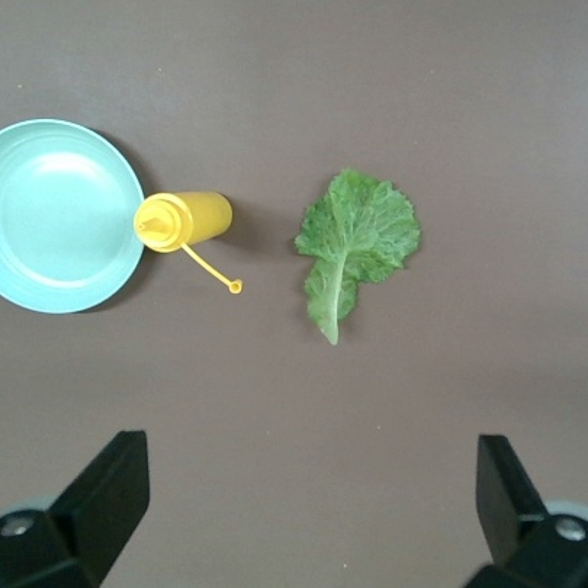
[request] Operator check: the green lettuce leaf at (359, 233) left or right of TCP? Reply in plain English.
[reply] With the gripper as reference, the green lettuce leaf at (359, 233) sits to the right.
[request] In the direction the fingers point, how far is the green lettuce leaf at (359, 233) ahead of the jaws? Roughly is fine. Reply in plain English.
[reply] Projected onto the approach axis, the distance from the fingertips to the green lettuce leaf at (359, 233) comes to 41 cm.
